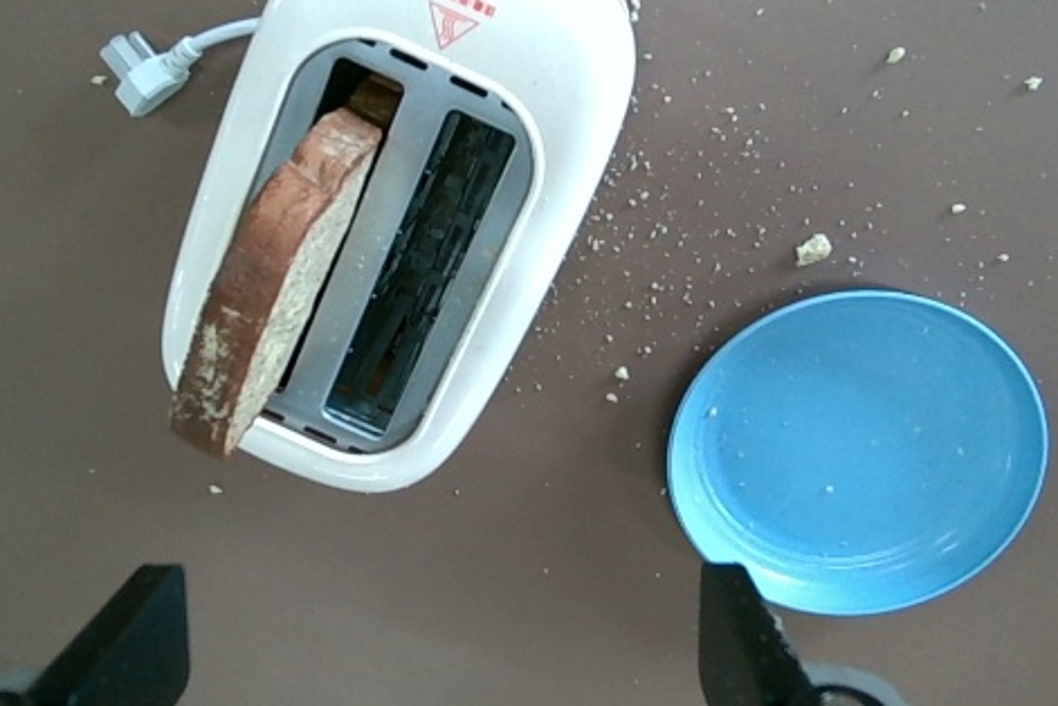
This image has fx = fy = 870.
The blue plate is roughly 20 centimetres across.
